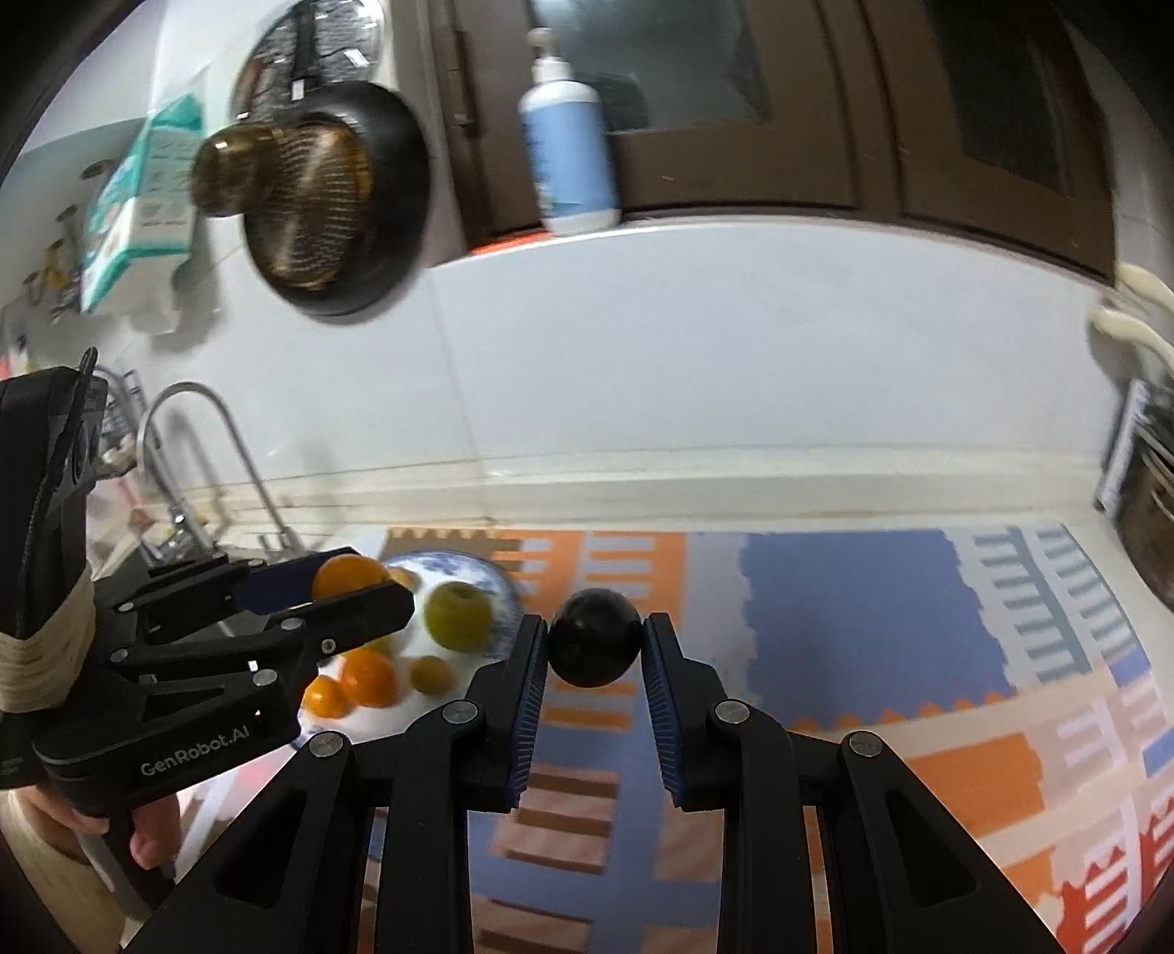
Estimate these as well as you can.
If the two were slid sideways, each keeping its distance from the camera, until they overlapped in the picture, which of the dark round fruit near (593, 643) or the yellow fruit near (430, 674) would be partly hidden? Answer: The yellow fruit.
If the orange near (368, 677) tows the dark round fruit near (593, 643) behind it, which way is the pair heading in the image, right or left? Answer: Left.
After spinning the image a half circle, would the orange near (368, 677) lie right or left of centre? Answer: Right.
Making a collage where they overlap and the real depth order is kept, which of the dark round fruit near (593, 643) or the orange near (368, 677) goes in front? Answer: The dark round fruit.
